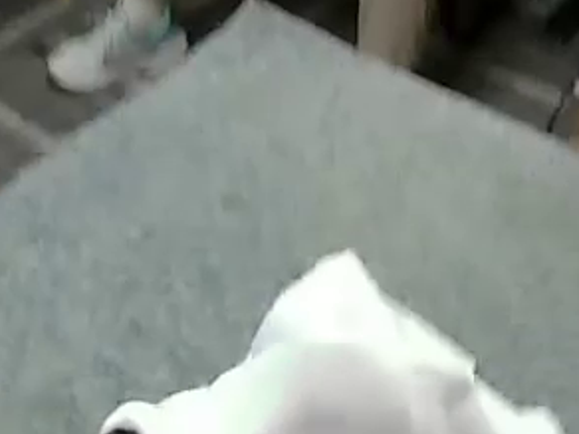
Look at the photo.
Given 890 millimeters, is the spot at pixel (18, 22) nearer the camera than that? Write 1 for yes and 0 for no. 0
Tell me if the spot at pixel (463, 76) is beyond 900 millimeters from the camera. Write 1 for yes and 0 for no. 1
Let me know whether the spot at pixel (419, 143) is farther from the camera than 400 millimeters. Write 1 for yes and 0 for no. 1
